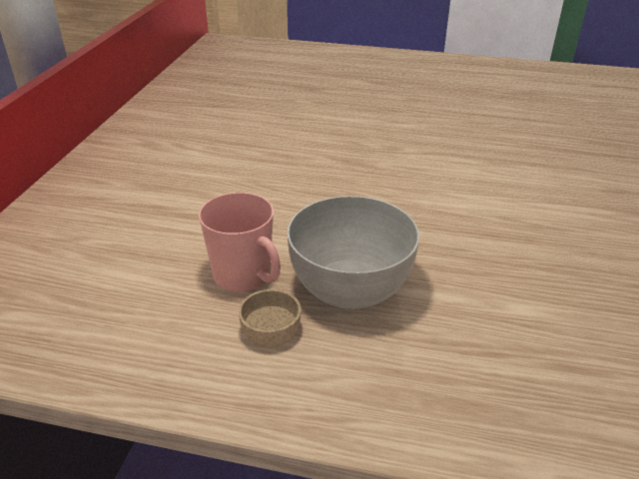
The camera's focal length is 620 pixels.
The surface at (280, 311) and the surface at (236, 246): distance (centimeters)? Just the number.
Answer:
9
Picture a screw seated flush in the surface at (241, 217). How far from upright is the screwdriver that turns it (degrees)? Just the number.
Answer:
85
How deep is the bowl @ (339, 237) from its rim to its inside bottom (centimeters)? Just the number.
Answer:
8
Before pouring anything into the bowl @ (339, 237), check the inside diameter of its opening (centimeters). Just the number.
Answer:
15
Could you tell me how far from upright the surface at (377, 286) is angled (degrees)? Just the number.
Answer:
7
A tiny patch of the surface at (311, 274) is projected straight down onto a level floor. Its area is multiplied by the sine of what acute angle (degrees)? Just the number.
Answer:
5
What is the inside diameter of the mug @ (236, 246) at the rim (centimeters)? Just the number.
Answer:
8
